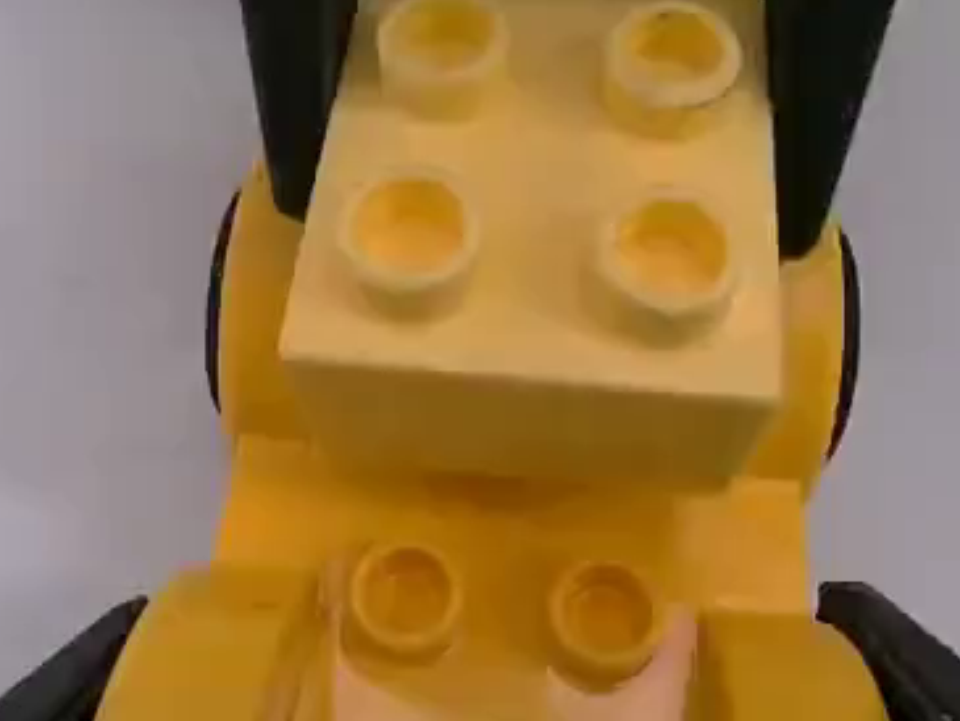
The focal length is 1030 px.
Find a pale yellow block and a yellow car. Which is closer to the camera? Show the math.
Pale yellow block: at (529, 348), depth ~ 7.0 cm
Yellow car: at (511, 524), depth ~ 9.1 cm
Depths: 7.0 < 9.1
Answer: pale yellow block
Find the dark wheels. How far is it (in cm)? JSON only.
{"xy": [850, 351], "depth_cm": 10.1}
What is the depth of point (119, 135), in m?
0.14
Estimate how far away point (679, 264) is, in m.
0.07
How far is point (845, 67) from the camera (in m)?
0.08
